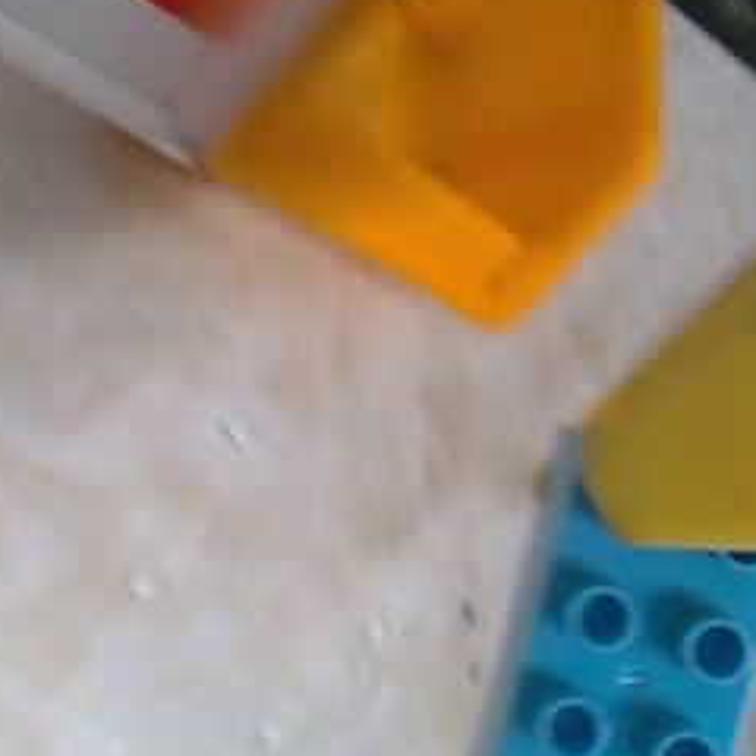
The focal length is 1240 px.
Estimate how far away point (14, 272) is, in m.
0.30
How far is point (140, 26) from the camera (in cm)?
28.6
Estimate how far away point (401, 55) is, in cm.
39.5
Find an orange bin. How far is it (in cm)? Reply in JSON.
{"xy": [458, 127], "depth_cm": 40.1}
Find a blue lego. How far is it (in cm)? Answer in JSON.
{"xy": [631, 647], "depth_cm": 17.0}
